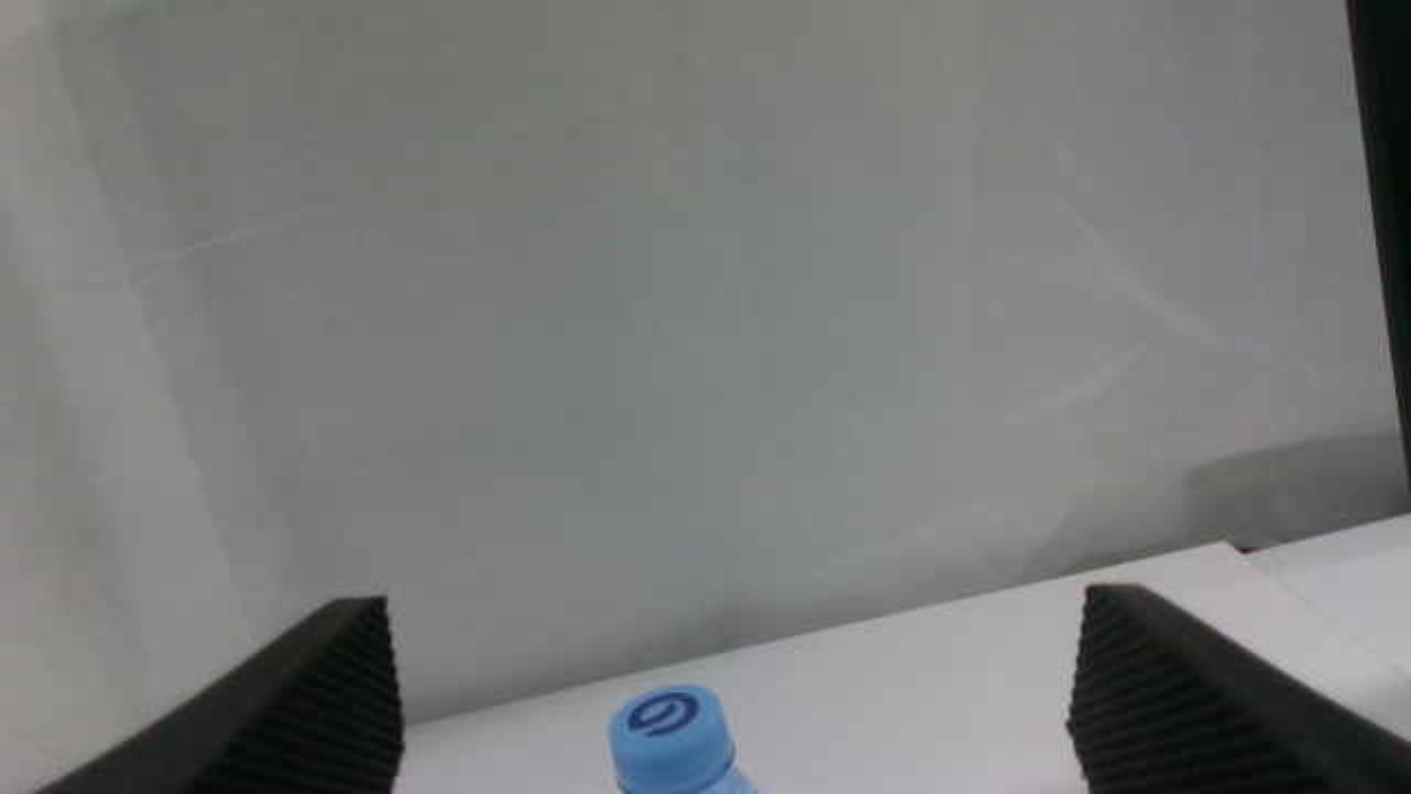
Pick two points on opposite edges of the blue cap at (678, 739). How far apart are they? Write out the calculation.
Actual span ≈ 3.1 cm
Edges: (614, 752), (729, 730)
Span in pixels = √((729 - 614)² + (752 - 730)²) = 117 px
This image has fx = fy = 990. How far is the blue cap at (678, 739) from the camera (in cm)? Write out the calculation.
Distance from the camera = focal length · actual span / span in pixels = 990 · 3.1 / 117 = 26.2 cm
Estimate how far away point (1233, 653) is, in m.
0.096
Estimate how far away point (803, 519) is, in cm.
61.5
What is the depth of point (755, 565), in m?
0.621
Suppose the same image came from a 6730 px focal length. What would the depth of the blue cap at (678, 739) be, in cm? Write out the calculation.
Distance from the camera = focal length · actual span / span in pixels = 6730 · 3.1 / 117 = 178.3 cm
